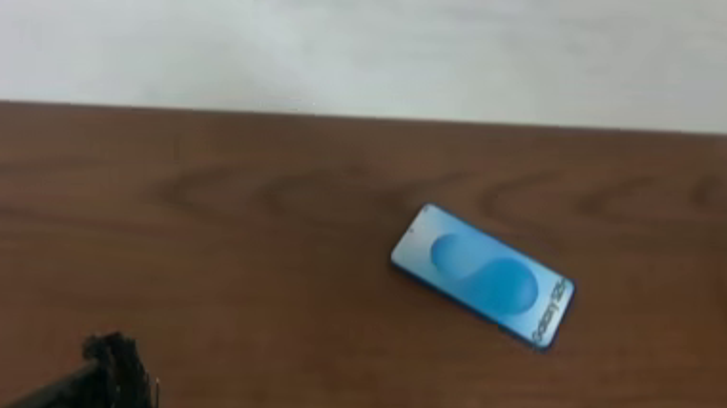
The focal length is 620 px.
Question: Find the distance between the surface at (128, 44) and the surface at (275, 224).
A. 0.9 inches B. 1.8 inches C. 3.8 inches D. 7.8 inches
Answer: D

Question: Find the distance between the surface at (401, 187) and the surface at (458, 90).
A. 4.6 inches B. 8.0 inches C. 2.6 inches
Answer: A

Question: Find the distance between the surface at (145, 269) and the surface at (397, 357).
A. 12.2 inches B. 8.4 inches
Answer: B

